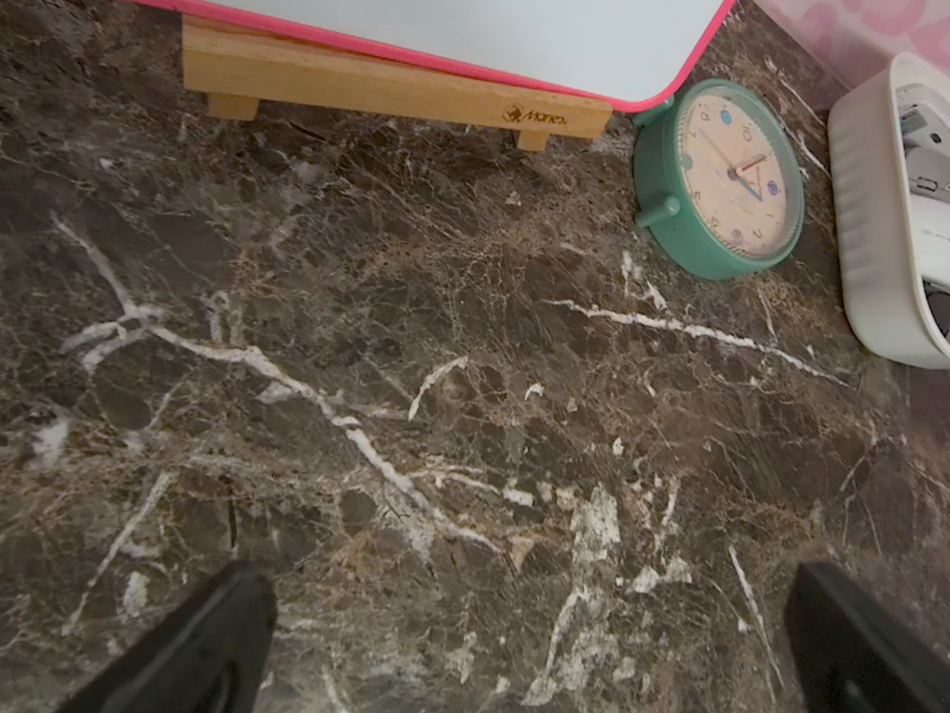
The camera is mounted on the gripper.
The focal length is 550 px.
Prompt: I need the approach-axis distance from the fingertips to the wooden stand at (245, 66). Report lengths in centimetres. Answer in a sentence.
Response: Counting only the direction the gripper points, the wooden stand at (245, 66) is ahead of the jaw tips by 15.2 cm.

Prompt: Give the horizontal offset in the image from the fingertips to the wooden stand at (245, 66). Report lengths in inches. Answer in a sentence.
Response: The sideways correction needed to align the end effector with the wooden stand at (245, 66) is 4.1 in left.

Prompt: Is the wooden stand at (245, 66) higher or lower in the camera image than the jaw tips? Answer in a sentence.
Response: The wooden stand at (245, 66) is higher in the camera image.

